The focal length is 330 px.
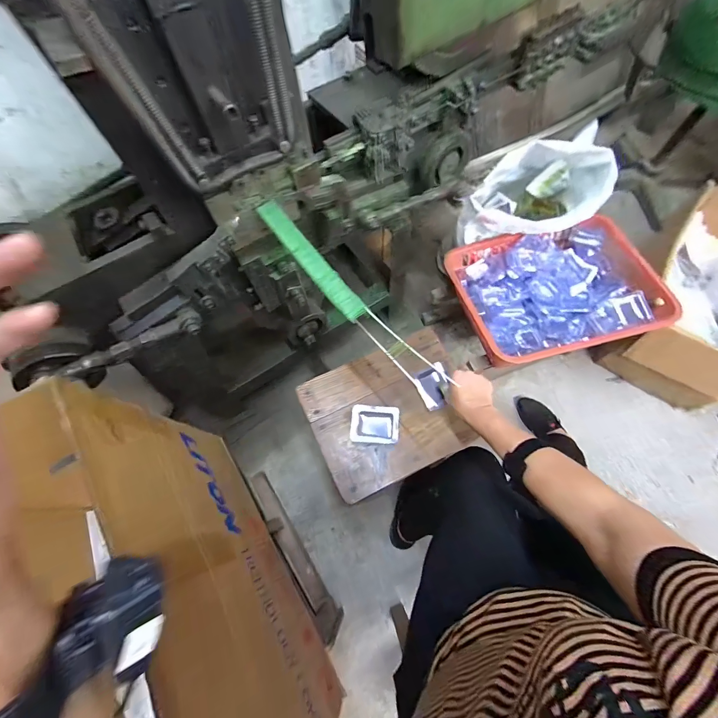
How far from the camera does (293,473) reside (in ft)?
3.304

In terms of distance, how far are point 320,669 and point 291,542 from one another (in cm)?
38.0

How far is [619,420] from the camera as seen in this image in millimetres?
1082

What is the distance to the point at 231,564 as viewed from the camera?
50.4 centimetres

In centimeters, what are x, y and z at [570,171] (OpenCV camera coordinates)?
(62.7, -55.6, 95.8)

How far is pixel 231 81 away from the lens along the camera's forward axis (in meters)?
0.417

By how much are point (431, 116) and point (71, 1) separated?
1.877 ft

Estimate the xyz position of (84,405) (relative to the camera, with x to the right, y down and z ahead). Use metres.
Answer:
(-0.360, 0.061, 0.427)

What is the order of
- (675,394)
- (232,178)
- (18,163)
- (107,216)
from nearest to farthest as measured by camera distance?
(232,178) → (107,216) → (18,163) → (675,394)

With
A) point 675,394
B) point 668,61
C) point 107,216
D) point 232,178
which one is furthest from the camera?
point 668,61

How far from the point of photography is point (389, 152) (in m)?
0.617

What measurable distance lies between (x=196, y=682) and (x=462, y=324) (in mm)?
1136

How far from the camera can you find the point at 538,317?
0.930 metres

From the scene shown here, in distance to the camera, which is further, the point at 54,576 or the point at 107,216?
the point at 107,216

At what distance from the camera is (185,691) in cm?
30.4

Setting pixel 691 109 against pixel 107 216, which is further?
pixel 691 109

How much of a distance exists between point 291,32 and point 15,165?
0.843m

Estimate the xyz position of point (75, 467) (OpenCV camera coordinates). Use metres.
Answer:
(-0.327, 0.125, 0.376)

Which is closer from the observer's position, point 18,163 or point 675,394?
point 18,163

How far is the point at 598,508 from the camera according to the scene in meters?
0.360

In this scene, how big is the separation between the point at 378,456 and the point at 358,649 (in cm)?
65.9

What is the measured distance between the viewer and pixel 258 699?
38.3 centimetres

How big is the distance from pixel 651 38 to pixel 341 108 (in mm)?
1991
